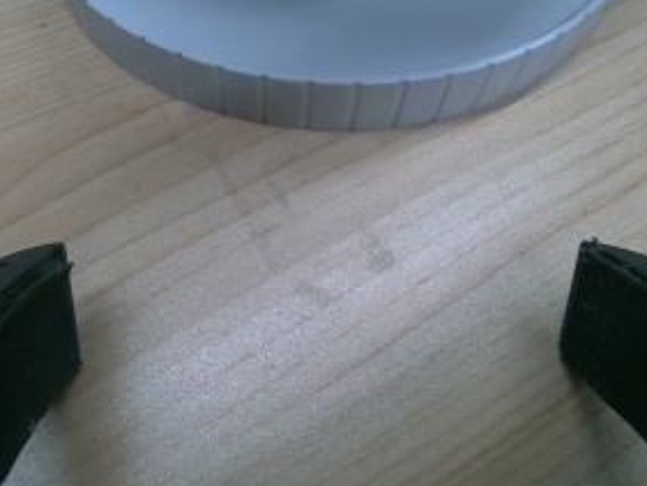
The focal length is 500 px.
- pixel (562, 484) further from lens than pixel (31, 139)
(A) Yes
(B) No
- B
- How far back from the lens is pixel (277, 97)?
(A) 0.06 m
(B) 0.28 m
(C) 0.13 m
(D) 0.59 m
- C
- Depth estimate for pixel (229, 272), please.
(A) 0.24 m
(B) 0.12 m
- B
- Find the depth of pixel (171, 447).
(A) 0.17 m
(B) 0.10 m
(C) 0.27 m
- B
